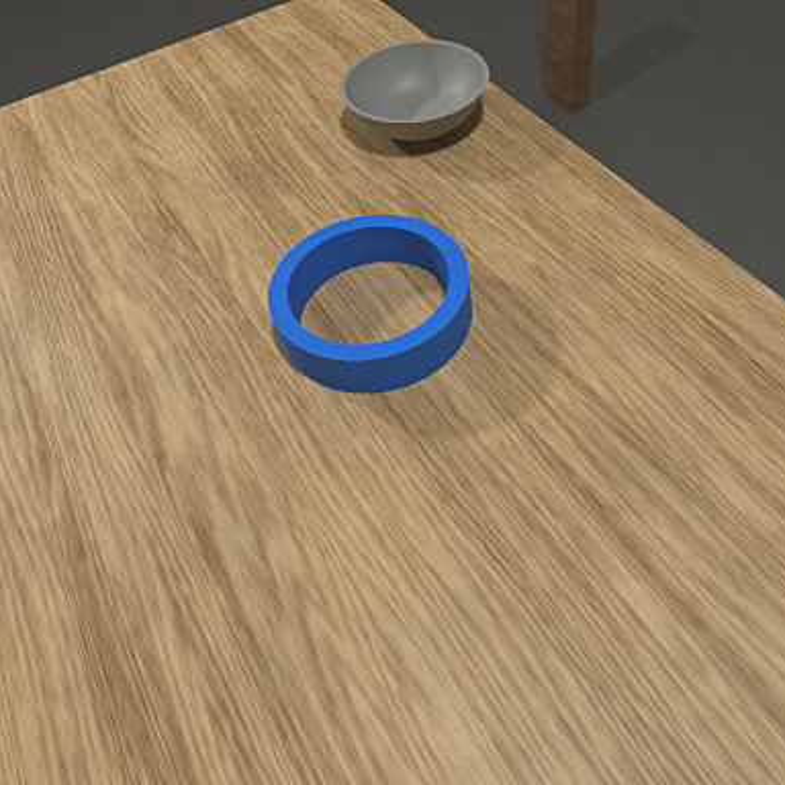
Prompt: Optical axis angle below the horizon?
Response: 53°.

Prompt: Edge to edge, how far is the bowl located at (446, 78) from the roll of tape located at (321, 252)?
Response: 0.07 meters.

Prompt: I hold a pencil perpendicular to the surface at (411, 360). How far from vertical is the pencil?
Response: 89°.

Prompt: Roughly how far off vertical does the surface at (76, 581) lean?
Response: 90°.

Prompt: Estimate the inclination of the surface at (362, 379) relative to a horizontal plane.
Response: 90°.

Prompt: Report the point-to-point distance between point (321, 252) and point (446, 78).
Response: 0.17 meters.

